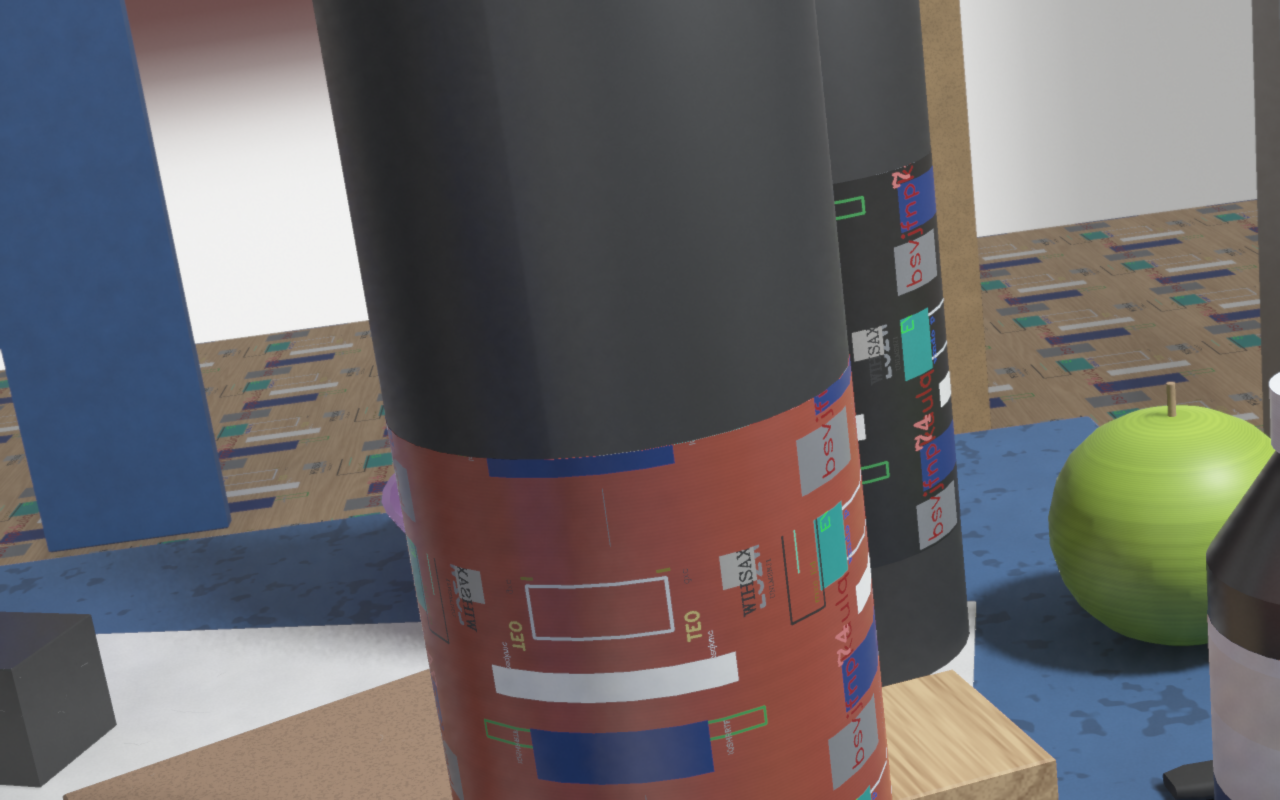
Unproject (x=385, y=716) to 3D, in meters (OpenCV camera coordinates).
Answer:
(-0.073, 0.091, 0.519)

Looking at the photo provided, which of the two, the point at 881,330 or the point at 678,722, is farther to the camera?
the point at 881,330

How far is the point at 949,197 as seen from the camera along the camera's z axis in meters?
2.854

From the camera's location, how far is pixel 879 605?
537 millimetres

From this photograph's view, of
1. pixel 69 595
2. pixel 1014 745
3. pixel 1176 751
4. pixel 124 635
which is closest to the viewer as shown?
pixel 1014 745

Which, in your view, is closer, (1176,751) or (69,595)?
(1176,751)

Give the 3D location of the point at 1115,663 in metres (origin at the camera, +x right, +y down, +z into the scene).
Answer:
(0.143, 0.079, 0.547)

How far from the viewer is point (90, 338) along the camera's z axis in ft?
11.105

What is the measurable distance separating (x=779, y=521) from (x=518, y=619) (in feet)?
0.159

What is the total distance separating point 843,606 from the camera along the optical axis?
1.085ft

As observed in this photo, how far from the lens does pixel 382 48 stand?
0.959 feet

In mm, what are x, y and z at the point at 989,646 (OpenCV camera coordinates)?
(110, 77, 569)

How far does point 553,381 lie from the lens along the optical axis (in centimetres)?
29.9

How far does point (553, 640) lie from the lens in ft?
1.031

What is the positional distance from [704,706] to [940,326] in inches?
9.68

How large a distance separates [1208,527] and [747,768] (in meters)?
0.241

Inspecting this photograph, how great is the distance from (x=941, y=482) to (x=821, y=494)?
0.229 meters

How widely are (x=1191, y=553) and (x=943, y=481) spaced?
7.4cm

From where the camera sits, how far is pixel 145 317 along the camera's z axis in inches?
133.02

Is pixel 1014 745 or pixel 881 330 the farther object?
pixel 881 330

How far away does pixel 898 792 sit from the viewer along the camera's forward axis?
1.298 ft

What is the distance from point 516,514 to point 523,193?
56 mm

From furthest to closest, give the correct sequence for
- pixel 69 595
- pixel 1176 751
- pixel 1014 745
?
1. pixel 69 595
2. pixel 1176 751
3. pixel 1014 745
